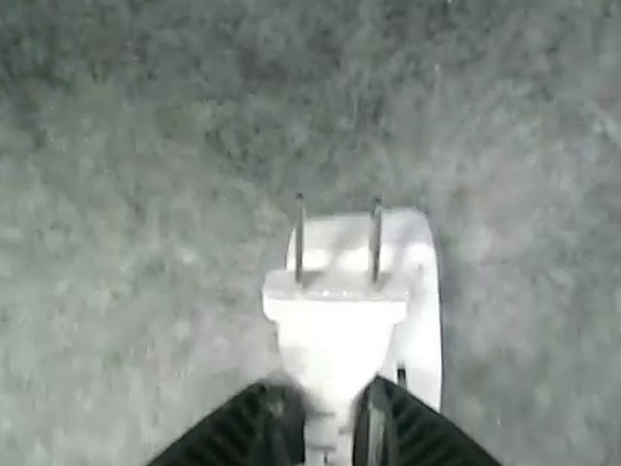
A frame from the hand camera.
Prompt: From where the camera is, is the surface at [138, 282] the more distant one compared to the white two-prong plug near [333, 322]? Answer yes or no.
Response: Yes

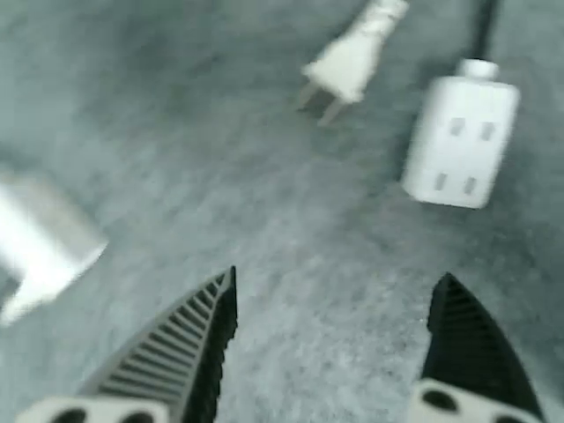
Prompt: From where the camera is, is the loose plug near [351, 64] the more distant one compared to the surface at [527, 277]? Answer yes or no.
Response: No

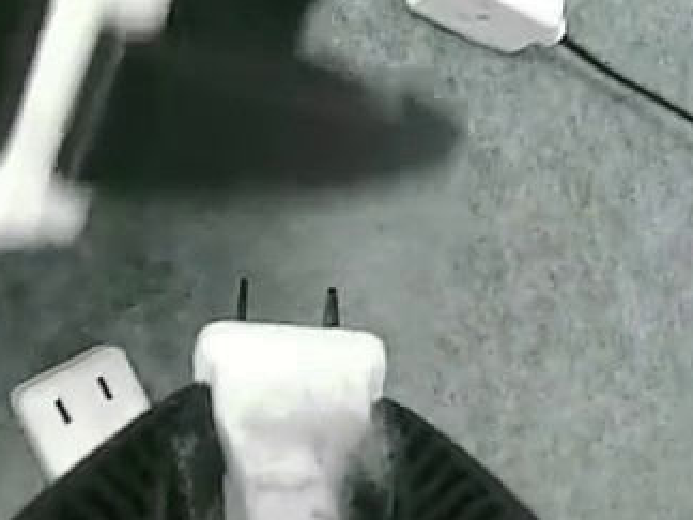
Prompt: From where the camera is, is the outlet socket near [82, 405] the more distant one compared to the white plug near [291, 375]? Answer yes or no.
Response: Yes

